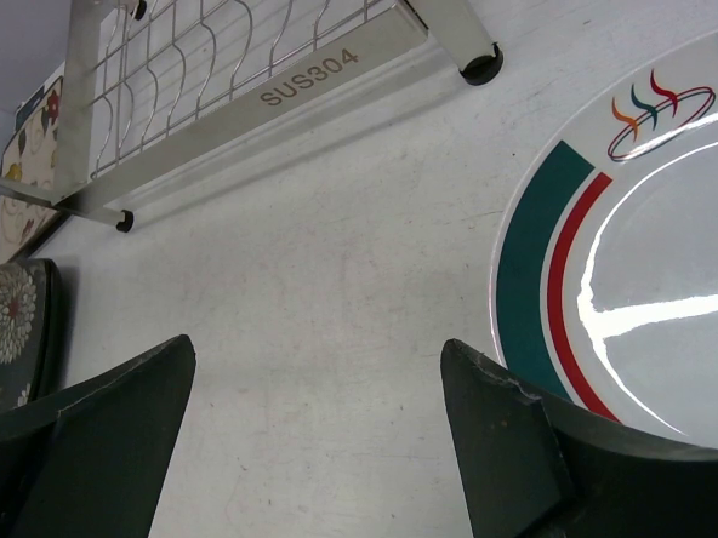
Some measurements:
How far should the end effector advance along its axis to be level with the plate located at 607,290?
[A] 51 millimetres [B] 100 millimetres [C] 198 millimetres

[A] 51 millimetres

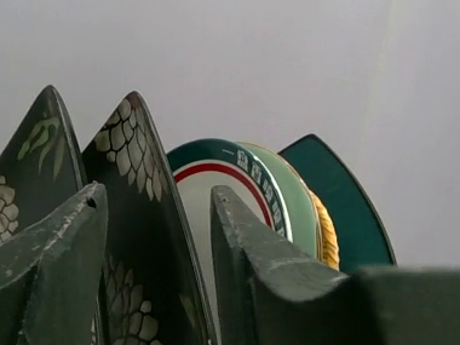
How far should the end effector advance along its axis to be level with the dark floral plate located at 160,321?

8 millimetres

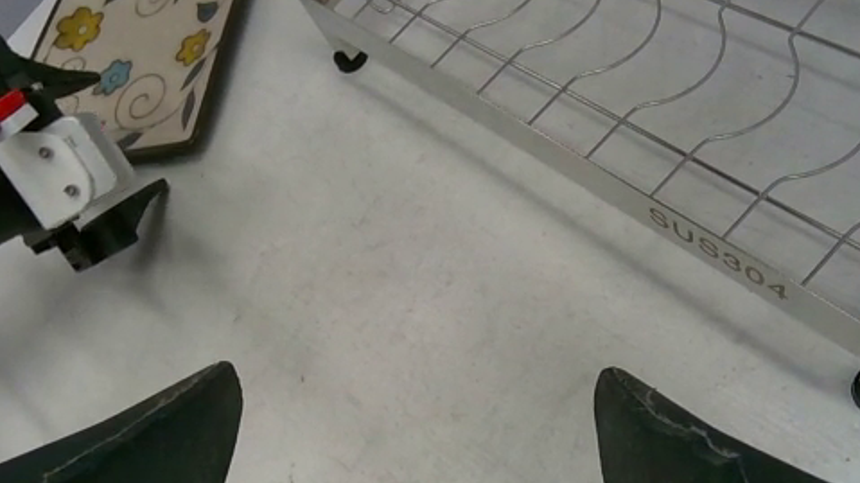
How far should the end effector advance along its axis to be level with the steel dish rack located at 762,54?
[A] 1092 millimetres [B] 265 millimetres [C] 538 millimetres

[B] 265 millimetres

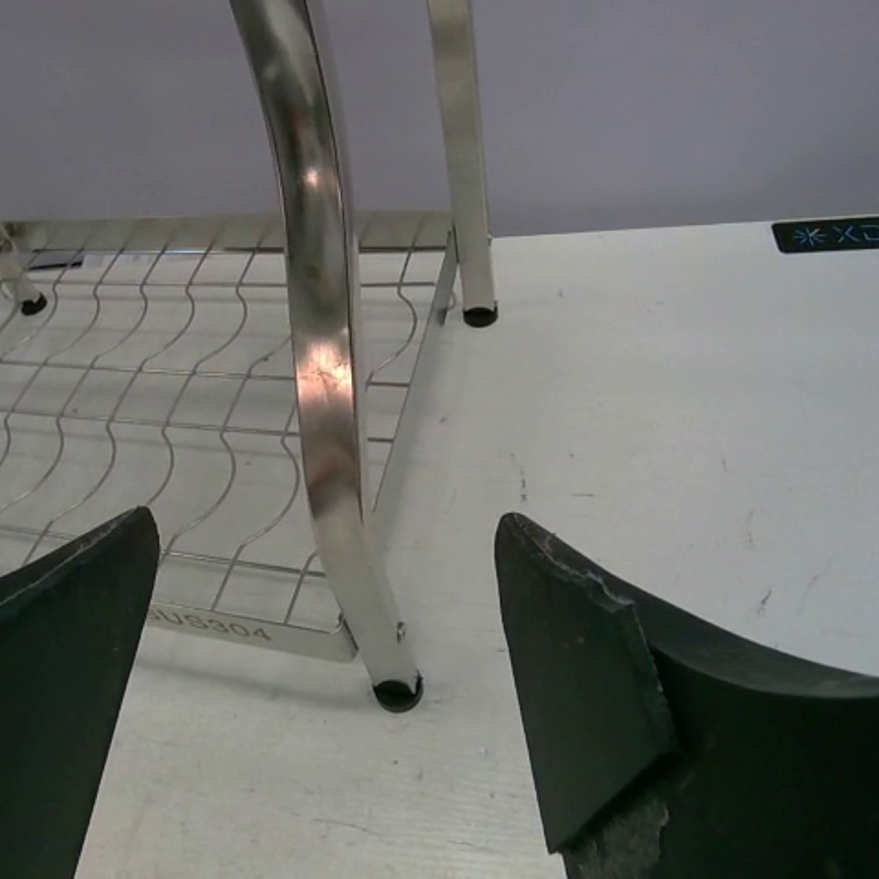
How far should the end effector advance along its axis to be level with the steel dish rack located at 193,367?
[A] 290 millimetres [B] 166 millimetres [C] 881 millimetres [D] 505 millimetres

[A] 290 millimetres

